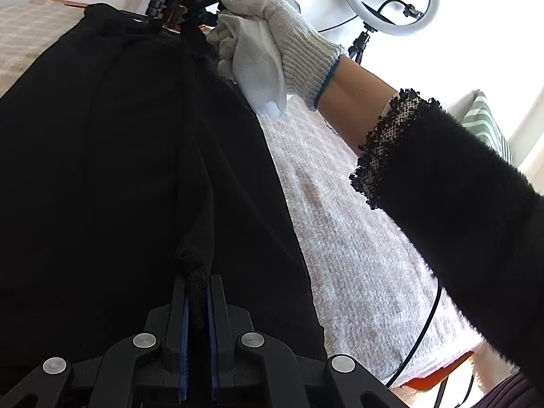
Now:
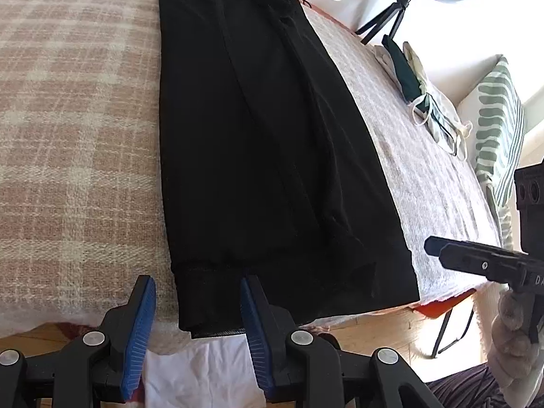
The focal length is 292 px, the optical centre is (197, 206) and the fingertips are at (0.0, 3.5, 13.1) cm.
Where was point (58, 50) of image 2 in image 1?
out of view
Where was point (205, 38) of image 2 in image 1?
[67, 78]
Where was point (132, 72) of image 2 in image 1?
out of view
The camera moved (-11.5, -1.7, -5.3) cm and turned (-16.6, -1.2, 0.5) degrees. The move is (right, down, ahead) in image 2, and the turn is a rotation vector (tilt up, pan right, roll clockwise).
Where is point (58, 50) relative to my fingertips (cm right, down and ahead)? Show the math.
Match in image 1: out of view, so can't triangulate
Depth by eye ≈ 17.7 cm
Right of the camera ≈ -10.4 cm
Down from the camera ≈ -11.7 cm
From the fingertips = (right, down, depth) - fingertips = (-10.4, -11.7, 17.7) - (0.0, 3.5, 13.1) = (-10.4, -15.2, 4.6) cm
If I closed now, would that point be between the fingertips? no
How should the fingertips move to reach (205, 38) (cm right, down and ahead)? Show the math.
Match in image 1: (67, 78)
Lens distortion: too large to triangulate
Depth by eye ≈ 23.0 cm
Right of the camera ≈ 0.7 cm
Down from the camera ≈ -15.0 cm
From the fingertips = (right, down, depth) - fingertips = (0.7, -15.0, 23.0) - (0.0, 3.5, 13.1) = (0.7, -18.5, 9.9) cm
If I closed now, would that point be between the fingertips? no
